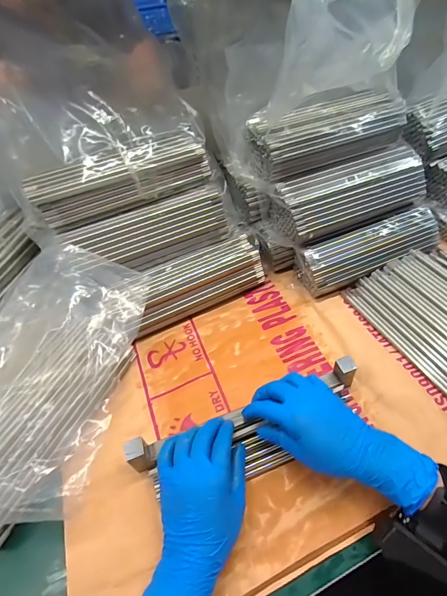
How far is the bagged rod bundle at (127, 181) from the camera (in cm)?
46.3
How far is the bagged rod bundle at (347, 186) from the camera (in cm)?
53.2
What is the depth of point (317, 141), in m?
0.471
